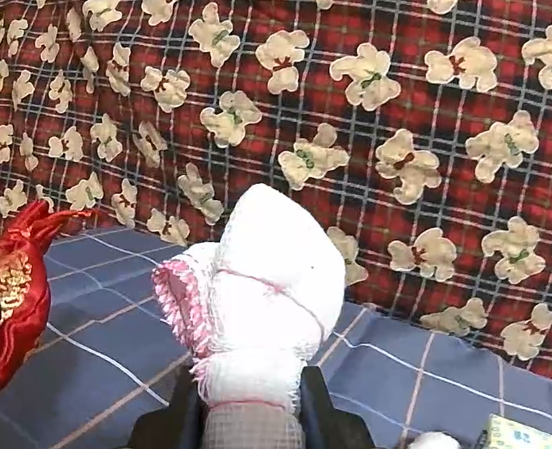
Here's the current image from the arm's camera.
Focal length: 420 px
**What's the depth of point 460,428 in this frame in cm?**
28.5 cm

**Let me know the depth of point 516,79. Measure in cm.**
35.1 cm

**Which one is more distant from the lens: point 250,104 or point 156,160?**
point 156,160

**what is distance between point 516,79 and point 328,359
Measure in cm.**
33.1 cm

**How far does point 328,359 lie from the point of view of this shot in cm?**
34.7 cm

